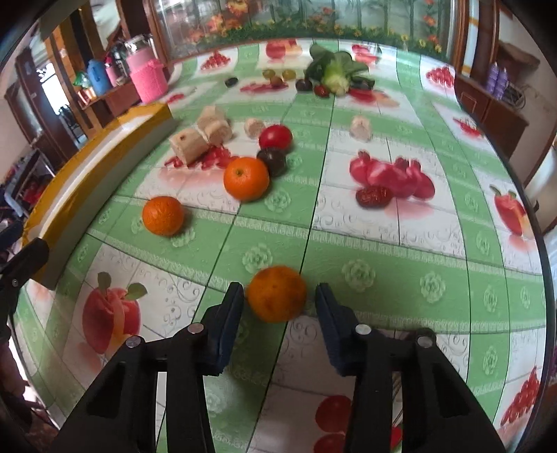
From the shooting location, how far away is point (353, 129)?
0.644 feet

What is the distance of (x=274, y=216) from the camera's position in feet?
0.528

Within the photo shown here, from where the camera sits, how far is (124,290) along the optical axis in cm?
13.5

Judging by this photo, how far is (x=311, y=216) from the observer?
15.8 cm

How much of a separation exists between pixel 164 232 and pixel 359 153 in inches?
7.49

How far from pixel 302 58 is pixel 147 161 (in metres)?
0.409

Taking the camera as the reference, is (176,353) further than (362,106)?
No

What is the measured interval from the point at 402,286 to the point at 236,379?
118 millimetres

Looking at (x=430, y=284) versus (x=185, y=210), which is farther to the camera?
(x=185, y=210)

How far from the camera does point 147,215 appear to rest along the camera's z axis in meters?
0.139

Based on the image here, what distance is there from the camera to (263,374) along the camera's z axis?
0.101 m

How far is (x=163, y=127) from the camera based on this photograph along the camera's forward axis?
233 millimetres

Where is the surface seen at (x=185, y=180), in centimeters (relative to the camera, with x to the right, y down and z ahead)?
(-9.1, -5.2, 19.4)

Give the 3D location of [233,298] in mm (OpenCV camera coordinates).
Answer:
(-21, 33, 101)

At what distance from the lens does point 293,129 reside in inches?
8.71

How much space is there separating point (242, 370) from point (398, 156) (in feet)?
0.756

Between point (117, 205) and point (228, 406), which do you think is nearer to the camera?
point (228, 406)
